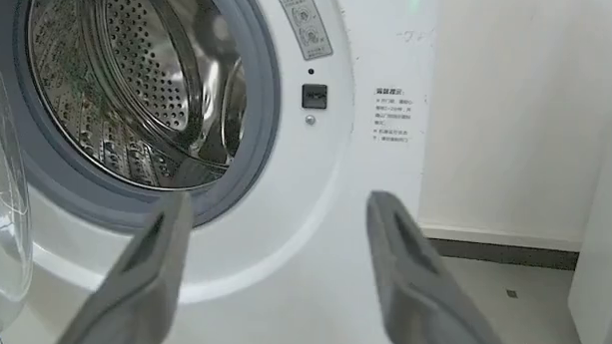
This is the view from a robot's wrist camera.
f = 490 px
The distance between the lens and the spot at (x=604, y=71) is 33 inches.
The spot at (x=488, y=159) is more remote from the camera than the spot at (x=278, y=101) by 19 inches.
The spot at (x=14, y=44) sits 20 inches from the camera.
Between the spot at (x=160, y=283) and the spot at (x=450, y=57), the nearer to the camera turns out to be the spot at (x=160, y=283).
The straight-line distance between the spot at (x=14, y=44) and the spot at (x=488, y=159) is 31 inches.
